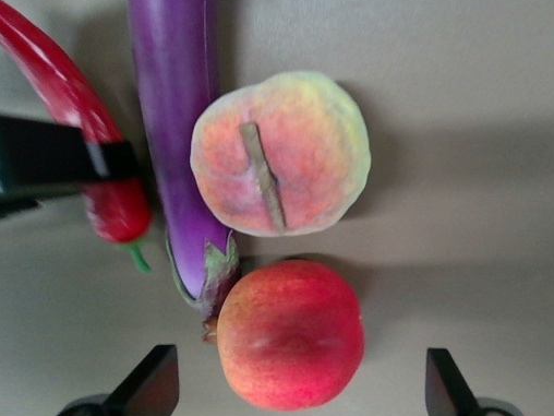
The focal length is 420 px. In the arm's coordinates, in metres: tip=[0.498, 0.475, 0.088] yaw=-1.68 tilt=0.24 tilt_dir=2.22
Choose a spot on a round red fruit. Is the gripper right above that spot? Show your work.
Round red fruit: at (291, 334)
Going straight down, the gripper lands at: (326, 299)
Gap right in the image ≈ -0.013 m
Gap up in the image ≈ -0.009 m
Image right, in the arm's axes = (cos(yaw), sin(yaw)) = (cos(-1.68), sin(-1.68)) = (-0.109, -0.994)
Image up, in the arm's axes = (-sin(yaw), cos(yaw)) = (0.994, -0.109)
Move = gap right × image right + gap up × image up = -0.013 × (-0.109, -0.994) + (-0.009) × (0.994, -0.109) = (-0.008, 0.014) m
Target = tip + move = (0.498, 0.475) + (-0.008, 0.014) = (0.490, 0.489) m
Distance to move = √((-0.008)² + 0.014²) = 0.016 m
Lined up (within 0.02 m)? 0.016 < 0.02, so yes
